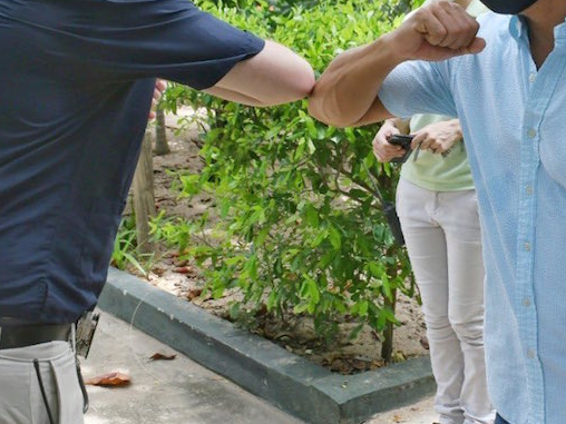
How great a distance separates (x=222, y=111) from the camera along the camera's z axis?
209 inches

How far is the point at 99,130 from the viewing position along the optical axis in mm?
2449

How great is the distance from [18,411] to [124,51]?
774mm

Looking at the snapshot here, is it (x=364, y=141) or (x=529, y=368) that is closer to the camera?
(x=529, y=368)

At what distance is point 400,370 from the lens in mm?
4796

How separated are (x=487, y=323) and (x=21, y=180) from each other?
99cm

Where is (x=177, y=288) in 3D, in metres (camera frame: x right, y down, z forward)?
(-0.57, 0.42, 6.37)

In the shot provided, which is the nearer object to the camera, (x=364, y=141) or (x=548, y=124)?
(x=548, y=124)

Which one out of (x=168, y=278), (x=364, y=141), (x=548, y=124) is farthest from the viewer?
(x=168, y=278)

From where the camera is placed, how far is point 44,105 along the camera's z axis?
2372 mm

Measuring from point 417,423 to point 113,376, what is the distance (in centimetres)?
145

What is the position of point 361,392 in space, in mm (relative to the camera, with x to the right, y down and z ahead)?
(310, 707, 4558)

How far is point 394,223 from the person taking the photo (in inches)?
176

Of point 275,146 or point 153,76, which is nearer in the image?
point 153,76

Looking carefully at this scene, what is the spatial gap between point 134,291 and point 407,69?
12.3 feet

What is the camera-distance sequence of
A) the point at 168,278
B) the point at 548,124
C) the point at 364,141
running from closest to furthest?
the point at 548,124, the point at 364,141, the point at 168,278

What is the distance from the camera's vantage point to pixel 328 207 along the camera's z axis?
490 centimetres

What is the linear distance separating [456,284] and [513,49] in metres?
1.87

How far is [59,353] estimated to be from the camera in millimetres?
2501

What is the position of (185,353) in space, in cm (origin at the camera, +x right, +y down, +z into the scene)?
(-46, 67, 556)

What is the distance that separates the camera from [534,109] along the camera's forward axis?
84.1 inches

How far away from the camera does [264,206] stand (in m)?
5.01

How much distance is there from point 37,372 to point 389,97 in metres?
0.95
